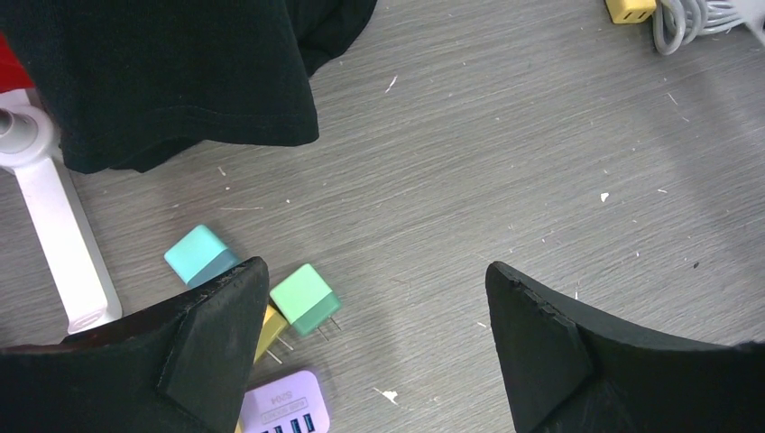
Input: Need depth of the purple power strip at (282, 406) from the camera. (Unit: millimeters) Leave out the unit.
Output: 282
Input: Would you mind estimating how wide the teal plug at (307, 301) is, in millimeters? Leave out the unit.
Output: 41
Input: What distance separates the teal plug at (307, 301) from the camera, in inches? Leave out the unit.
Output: 12.1
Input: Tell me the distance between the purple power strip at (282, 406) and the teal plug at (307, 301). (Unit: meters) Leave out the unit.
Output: 0.077
